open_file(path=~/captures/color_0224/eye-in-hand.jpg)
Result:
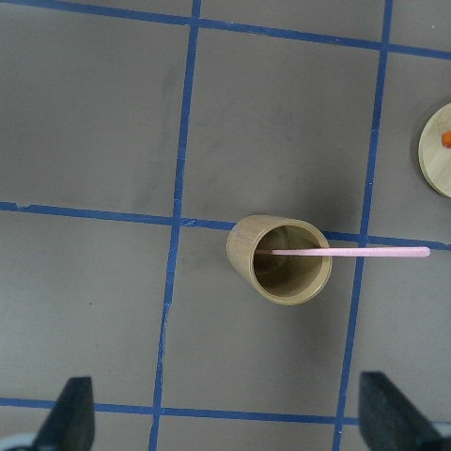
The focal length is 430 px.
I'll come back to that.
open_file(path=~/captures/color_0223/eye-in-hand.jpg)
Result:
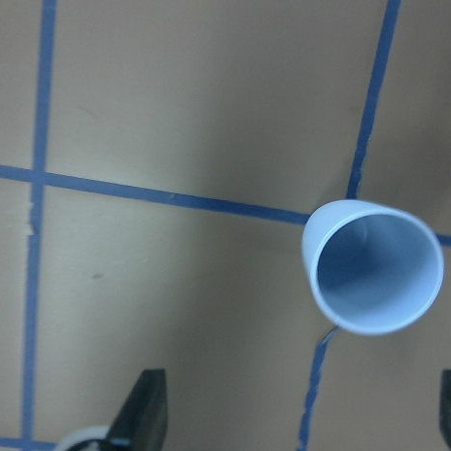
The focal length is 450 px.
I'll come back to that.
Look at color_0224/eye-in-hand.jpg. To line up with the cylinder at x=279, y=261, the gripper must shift right.
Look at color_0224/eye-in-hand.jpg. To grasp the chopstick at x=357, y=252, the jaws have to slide right.
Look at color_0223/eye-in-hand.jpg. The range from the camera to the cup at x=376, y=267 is 37.4 cm.
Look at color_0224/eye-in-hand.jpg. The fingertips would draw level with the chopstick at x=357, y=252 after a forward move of 22.4 cm.
